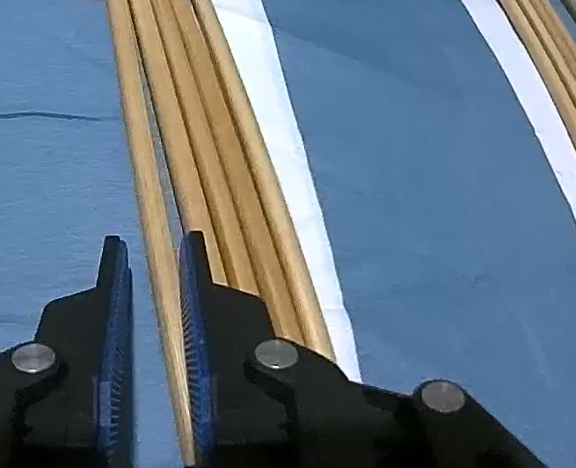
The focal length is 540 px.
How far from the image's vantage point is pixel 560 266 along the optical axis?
6.95 inches

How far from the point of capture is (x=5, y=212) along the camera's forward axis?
0.130 meters

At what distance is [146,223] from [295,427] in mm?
82

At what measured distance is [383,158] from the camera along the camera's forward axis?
0.573 ft

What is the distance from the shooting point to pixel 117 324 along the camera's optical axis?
0.306 feet

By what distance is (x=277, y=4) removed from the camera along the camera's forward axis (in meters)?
0.197

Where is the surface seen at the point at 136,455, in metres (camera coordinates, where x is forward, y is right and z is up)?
(0.115, -0.031, -0.052)

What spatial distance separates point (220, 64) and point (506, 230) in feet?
0.369

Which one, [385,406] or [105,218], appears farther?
[105,218]

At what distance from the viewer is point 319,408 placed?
0.077 metres

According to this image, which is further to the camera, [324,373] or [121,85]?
[121,85]

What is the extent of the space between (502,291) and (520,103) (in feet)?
0.293

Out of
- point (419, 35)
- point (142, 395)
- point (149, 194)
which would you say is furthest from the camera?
point (419, 35)

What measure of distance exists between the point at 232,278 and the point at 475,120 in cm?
11.7

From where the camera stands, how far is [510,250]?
0.173m

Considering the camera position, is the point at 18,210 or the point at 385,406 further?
the point at 18,210

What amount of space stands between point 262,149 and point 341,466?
4.25 inches

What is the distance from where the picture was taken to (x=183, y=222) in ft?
0.469

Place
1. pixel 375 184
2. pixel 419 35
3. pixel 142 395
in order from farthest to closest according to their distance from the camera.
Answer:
1. pixel 419 35
2. pixel 375 184
3. pixel 142 395

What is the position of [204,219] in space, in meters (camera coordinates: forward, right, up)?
(0.143, -0.022, 0.004)

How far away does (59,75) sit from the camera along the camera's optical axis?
0.153 metres

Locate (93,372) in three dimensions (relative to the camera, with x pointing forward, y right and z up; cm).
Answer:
(7.9, -2.9, -2.2)
